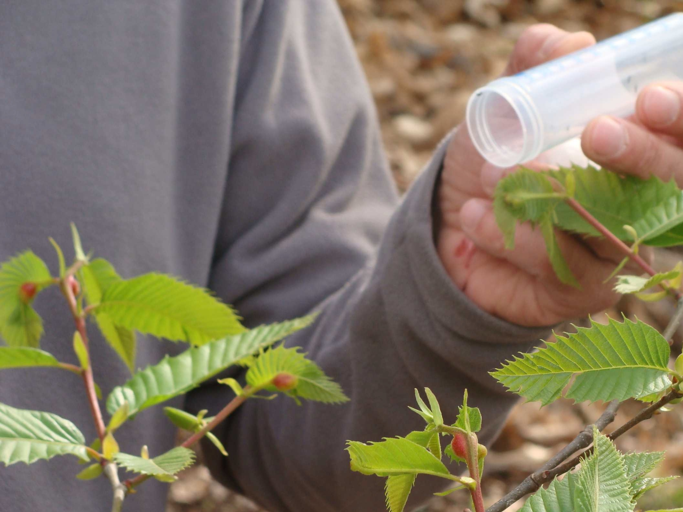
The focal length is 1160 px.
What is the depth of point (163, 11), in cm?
51.1
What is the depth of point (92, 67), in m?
0.489
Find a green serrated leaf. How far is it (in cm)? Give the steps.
Position in the image: (196, 366)
Edge pixels: (107, 406), (312, 316)
Span in pixels = sqrt((312 - 107)^2 + (406 - 316)^2) = 224 px
Physical span: about 5.9 cm
Depth = focal length * physical span / span in pixels = 1160 * 5.9 / 224 = 30.6 cm
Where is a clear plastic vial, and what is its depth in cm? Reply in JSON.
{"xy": [586, 86], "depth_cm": 41.5}
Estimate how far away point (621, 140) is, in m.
0.360
